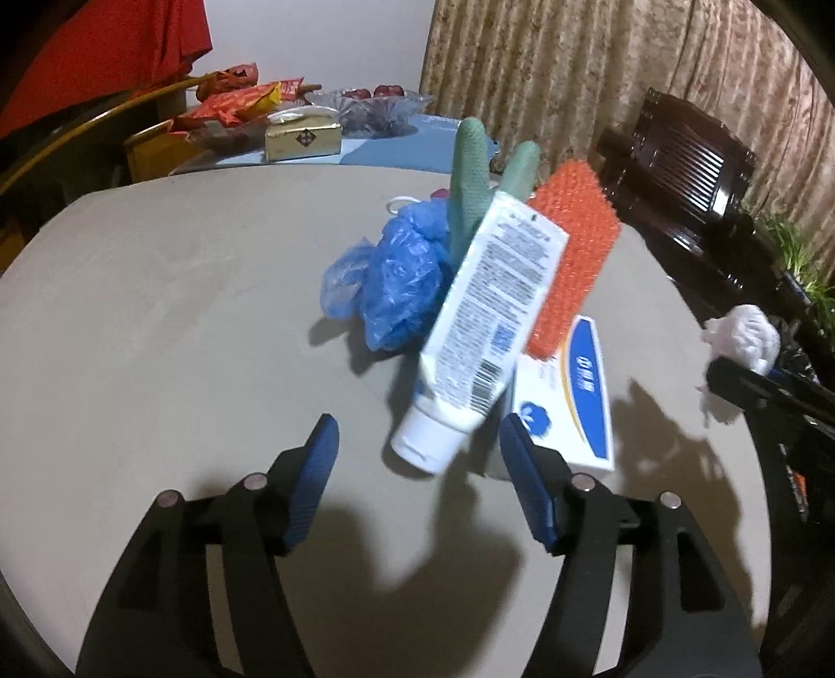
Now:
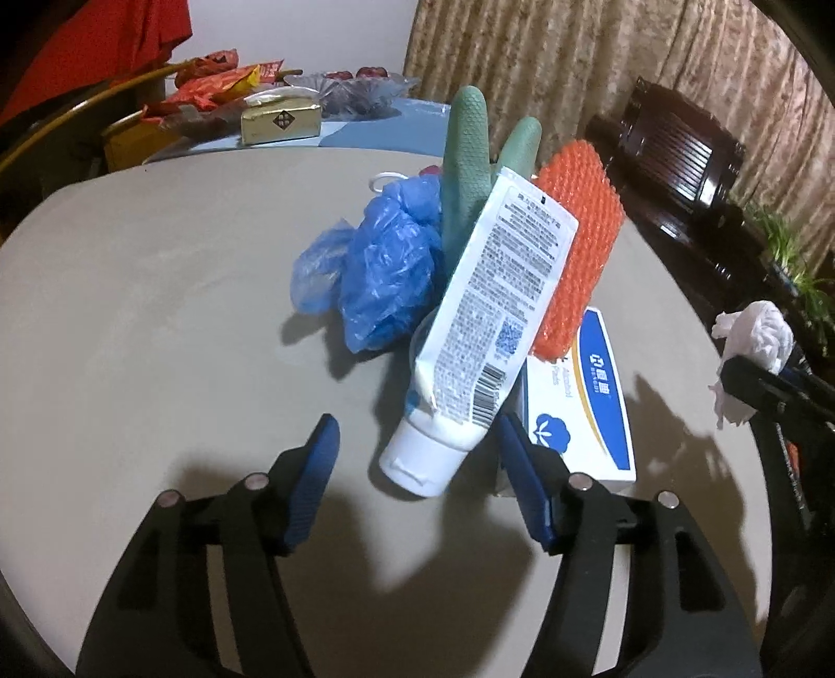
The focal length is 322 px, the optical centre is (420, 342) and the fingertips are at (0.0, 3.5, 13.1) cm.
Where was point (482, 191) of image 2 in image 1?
[483, 211]
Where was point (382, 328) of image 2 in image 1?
[398, 330]
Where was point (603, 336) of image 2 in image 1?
[592, 341]
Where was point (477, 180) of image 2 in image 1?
[479, 202]
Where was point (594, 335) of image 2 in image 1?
[584, 340]
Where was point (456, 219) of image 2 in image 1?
[460, 236]
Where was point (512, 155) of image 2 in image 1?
[512, 177]
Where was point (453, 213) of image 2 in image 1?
[458, 231]
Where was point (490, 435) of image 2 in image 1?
[488, 424]
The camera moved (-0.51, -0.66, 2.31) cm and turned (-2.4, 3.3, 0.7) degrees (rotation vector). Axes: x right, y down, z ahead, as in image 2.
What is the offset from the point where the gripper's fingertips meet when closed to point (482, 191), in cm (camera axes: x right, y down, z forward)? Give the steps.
Same point in image 1: (483, 211)
Lens distortion: small
Without the rotation = (483, 211) rotated by (2.4, -3.3, -0.7) degrees = (463, 196)
Parallax in x = 463 - 482 = -19 px
Pixels from centre = 463 - 420 = 43 px
Depth = (focal length * move right - pixels from centre * move ahead) / parallax = (322 * (-0.51) - 43 * 2.31) / (-19) = (-164.22 - 99.33) / (-19) = -263.55 / (-19) = 13.9 cm
Right of the camera ≈ 2.9 cm
Down from the camera ≈ -7.3 cm
Offset = (right, down, depth) - fingertips = (2.9, -7.3, 13.9) - (0.0, 3.5, 13.1) = (2.9, -10.8, 0.8) cm
Between the fingers? no
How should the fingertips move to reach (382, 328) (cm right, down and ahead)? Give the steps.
Same point in image 1: (398, 330)
Lens distortion: small
Without the rotation = (398, 330) rotated by (2.4, -3.3, -0.7) degrees = (379, 317)
Parallax in y = 317 - 328 = -11 px
Pixels from centre = 317 - 342 = -25 px
Depth = (focal length * move down - pixels from centre * move ahead) / parallax = (322 * (-0.66) - (-25) * 2.31) / (-11) = (-212.52 - (-57.75)) / (-11) = -154.77 / (-11) = 14.1 cm
Right of the camera = (x - centre x) * depth / focal length = (382 - 420) * 14.1 / 322 = -1.7 cm
Down from the camera = (y - centre y) * depth / focal length = (328 - 342) * 14.1 / 322 = -0.6 cm
Offset = (right, down, depth) - fingertips = (-1.7, -0.6, 14.1) - (0.0, 3.5, 13.1) = (-1.7, -4.1, 1.0) cm
Between the fingers? no
